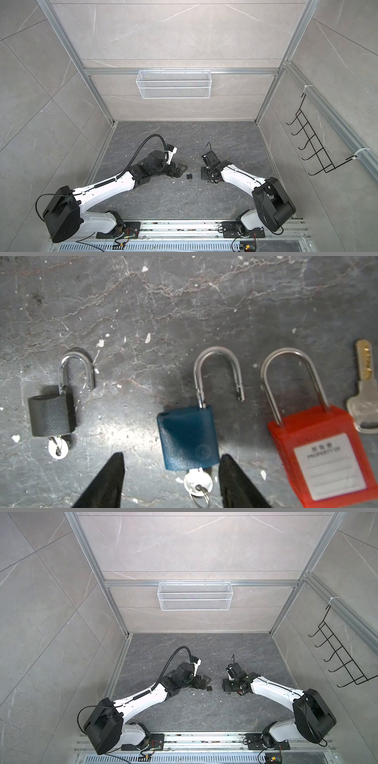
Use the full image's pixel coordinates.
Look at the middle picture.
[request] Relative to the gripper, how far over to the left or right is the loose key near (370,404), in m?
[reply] right: 0.121
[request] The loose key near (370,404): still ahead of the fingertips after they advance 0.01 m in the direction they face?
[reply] Yes
